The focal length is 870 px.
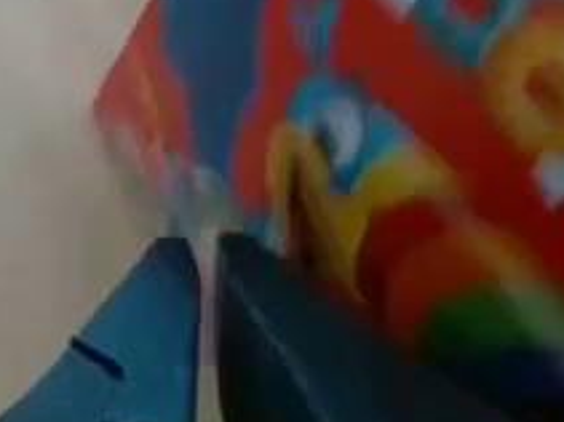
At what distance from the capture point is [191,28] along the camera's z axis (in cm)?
10.9

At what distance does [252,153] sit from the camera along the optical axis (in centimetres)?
10.5

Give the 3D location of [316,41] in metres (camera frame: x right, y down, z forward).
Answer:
(0.003, -0.018, 0.090)

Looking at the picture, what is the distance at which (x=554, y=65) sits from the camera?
0.072 meters

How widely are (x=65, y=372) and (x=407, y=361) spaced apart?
28 mm

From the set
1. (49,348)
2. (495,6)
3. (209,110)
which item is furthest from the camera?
(49,348)

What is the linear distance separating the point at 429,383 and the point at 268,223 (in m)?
0.038

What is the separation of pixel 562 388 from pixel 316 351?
0.83 inches

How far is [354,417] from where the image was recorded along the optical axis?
0.066 meters

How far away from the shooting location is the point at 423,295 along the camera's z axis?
8.7cm

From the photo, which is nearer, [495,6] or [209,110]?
[495,6]

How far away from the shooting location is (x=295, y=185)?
99 mm

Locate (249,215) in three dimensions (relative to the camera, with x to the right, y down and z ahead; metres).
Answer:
(-0.004, 0.000, 0.108)

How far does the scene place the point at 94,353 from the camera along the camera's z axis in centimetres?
7.2

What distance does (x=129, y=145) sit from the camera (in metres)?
0.140

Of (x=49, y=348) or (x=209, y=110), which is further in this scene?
(x=49, y=348)

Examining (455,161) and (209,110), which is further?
(209,110)

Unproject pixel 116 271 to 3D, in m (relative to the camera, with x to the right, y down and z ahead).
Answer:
(-0.028, 0.010, 0.146)

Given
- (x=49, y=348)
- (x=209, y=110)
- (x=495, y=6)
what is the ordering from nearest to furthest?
1. (x=495, y=6)
2. (x=209, y=110)
3. (x=49, y=348)

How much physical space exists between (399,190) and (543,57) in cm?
2.0

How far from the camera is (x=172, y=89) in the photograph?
11.6cm

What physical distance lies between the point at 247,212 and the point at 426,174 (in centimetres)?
3.1
